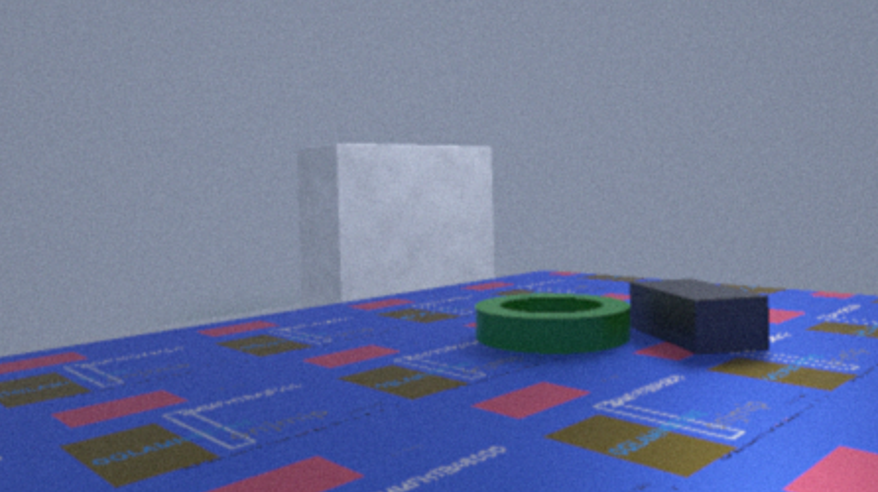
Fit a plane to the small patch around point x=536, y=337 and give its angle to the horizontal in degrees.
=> 90°
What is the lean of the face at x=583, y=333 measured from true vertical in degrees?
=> 0°
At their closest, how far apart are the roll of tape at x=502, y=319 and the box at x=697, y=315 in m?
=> 0.012 m
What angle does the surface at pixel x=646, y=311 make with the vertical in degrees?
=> 0°
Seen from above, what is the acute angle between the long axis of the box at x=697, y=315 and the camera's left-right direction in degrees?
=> 79°
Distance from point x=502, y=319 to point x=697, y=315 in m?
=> 0.127 m
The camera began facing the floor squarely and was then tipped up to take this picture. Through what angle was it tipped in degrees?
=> 85°
